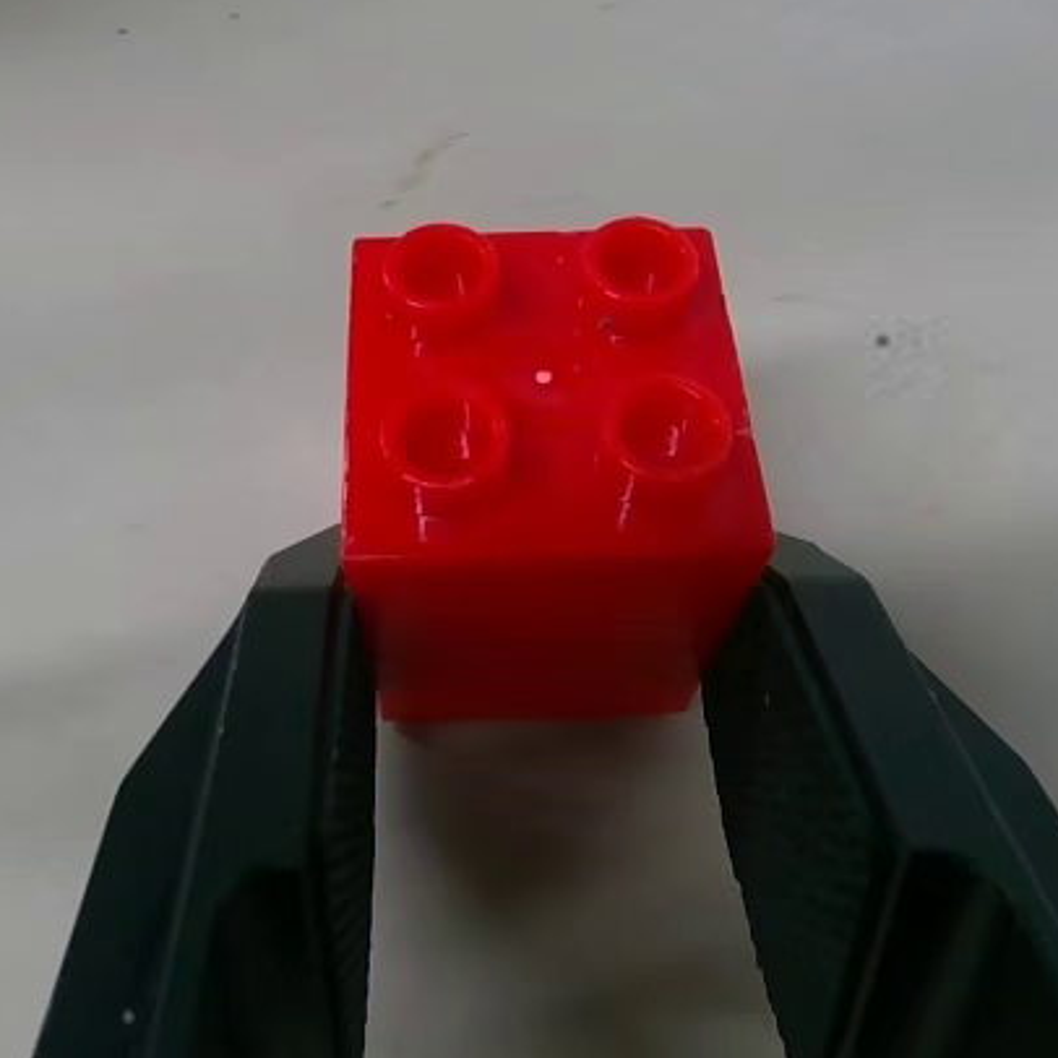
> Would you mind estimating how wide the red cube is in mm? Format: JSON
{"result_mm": 31}
